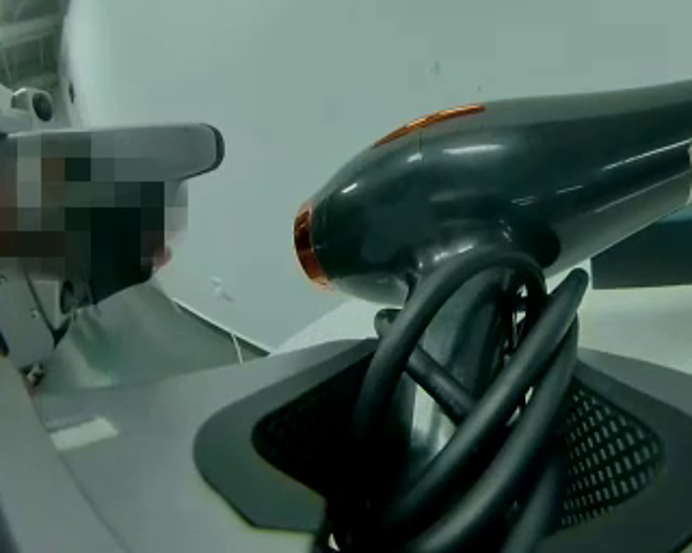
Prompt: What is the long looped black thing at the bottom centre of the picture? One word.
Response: Cable

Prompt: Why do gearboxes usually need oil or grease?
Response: Lubricant cuts friction and wear between the gear teeth and helps carry heat away.

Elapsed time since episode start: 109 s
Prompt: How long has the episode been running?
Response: It has been running for 109 s.

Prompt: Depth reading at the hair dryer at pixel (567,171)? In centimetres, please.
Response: ~8.9 centimetres

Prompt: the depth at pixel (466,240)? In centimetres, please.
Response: ~10.7 centimetres

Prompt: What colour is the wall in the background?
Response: The wall is a pale grey-green.

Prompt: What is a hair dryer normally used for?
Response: It's used to blow warm air to dry and style wet hair.

